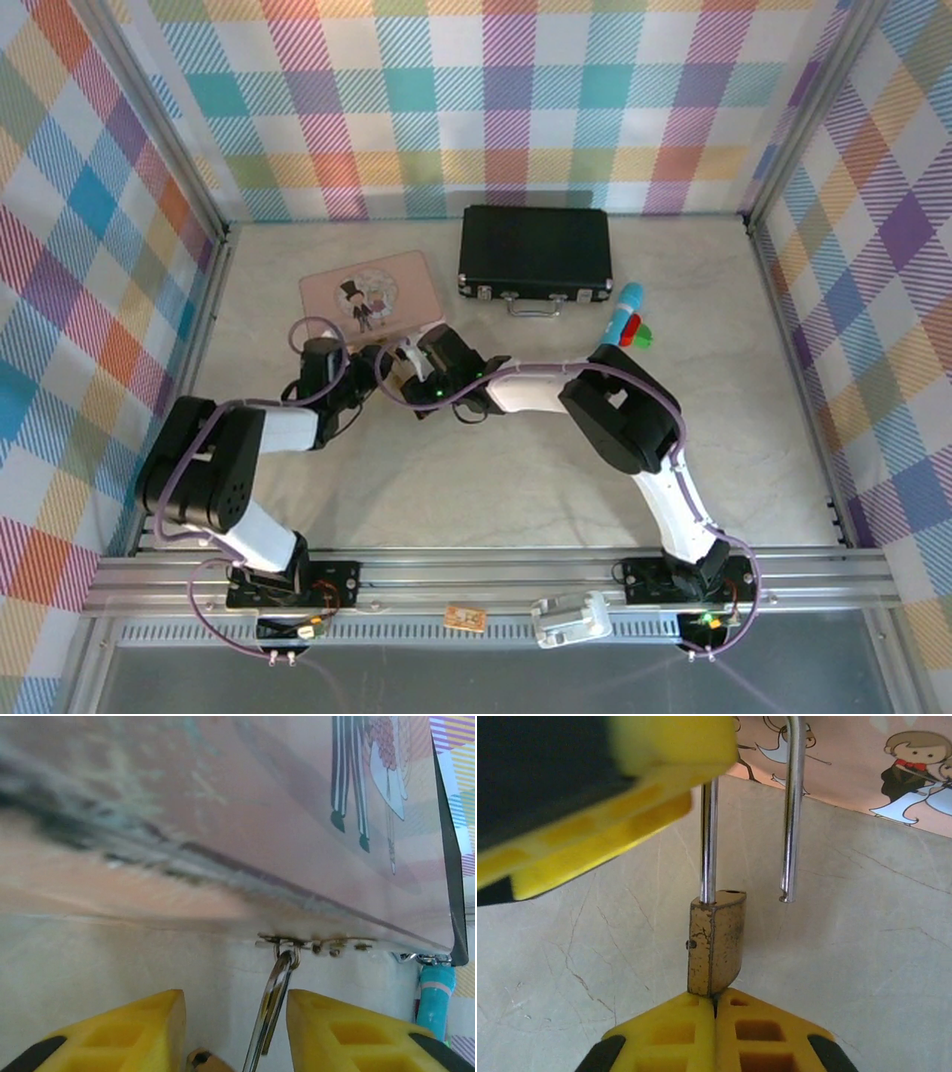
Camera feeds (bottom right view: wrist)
how far r the fingers from the brass padlock located at (714, 945)
Give it in mm. Number only.
25
